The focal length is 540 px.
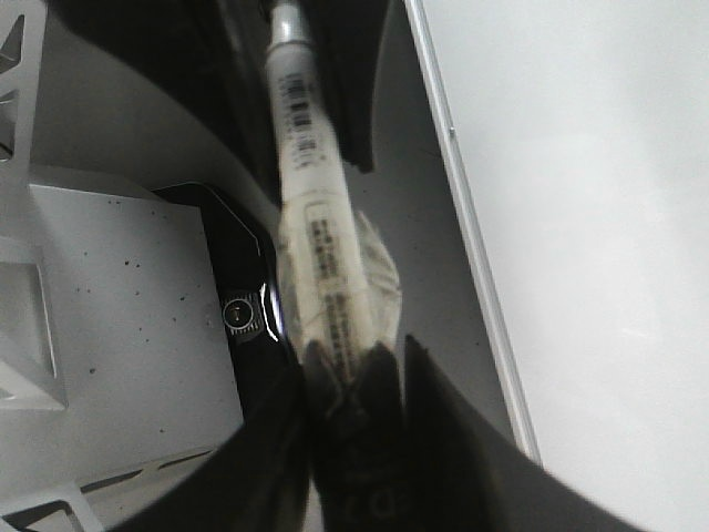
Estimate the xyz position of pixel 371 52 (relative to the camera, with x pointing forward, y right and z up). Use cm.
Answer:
(11.3, 0.4, 4.1)

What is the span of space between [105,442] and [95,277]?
173 mm

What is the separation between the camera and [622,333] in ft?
1.065

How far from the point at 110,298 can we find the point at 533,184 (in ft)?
1.543

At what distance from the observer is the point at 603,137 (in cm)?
32.2

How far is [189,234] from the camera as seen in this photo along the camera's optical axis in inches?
32.79

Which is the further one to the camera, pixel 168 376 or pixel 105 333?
pixel 168 376

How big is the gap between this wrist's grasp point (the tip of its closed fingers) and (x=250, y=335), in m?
0.814

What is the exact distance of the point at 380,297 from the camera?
117 millimetres

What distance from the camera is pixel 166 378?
0.670 metres

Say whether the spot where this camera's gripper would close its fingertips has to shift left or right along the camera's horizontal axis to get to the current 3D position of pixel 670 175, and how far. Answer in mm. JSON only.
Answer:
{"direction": "right", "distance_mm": 167}

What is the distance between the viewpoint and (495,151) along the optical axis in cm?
38.9

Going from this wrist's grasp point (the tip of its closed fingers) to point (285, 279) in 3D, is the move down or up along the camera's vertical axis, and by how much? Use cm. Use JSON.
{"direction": "up", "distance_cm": 2.6}

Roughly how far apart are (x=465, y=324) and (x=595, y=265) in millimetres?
730

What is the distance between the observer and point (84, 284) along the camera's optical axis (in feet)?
1.905

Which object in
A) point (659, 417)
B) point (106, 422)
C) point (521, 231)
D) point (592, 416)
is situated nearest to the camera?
point (659, 417)

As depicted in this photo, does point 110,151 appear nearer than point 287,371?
No

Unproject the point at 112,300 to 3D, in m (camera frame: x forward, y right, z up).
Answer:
(0.613, -0.267, -0.053)

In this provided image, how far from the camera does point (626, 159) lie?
0.312 meters

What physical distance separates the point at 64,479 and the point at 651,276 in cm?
49.4

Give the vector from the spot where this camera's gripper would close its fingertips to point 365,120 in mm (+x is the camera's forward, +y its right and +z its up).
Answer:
(12, 0, 63)

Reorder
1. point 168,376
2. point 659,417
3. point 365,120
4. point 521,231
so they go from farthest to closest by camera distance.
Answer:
1. point 168,376
2. point 521,231
3. point 659,417
4. point 365,120

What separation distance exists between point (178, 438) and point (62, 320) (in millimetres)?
212

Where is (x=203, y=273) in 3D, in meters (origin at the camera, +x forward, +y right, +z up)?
(0.842, -0.228, -0.031)

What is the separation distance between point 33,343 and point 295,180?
1.522 ft

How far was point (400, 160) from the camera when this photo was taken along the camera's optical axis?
1107 millimetres

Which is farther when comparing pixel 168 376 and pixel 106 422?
pixel 168 376
